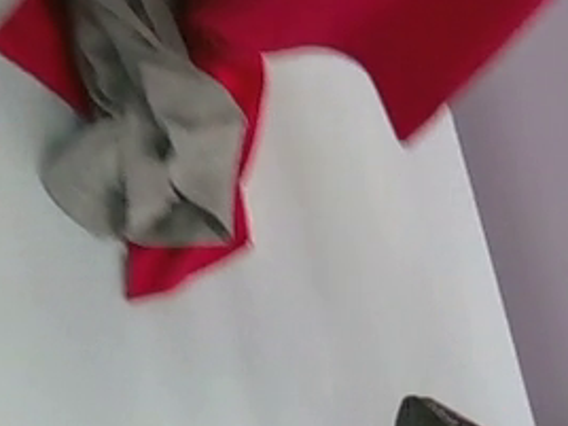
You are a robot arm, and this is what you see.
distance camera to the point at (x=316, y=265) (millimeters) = 674
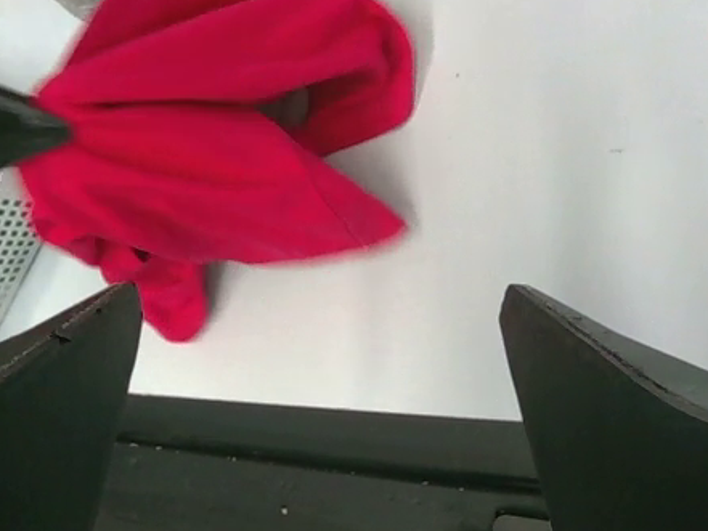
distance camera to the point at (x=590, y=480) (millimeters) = 106
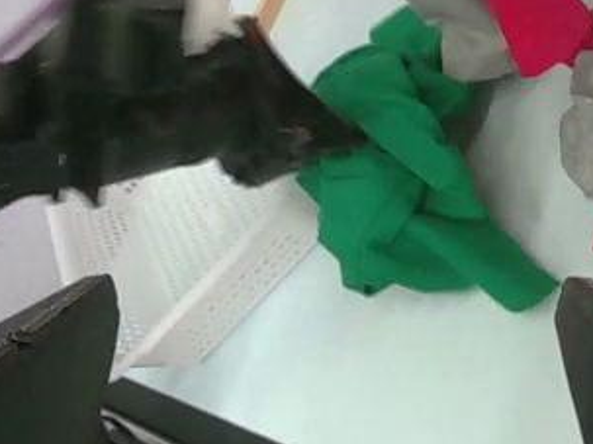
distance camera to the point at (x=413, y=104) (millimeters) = 541
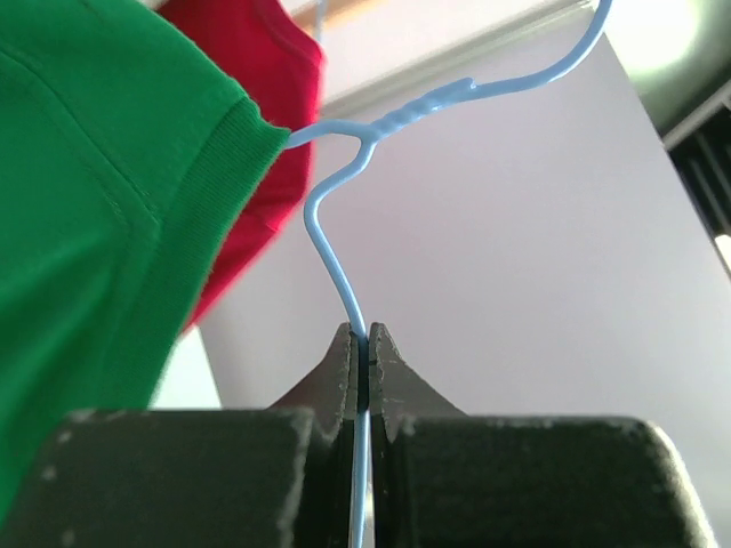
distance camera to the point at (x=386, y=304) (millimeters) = 856
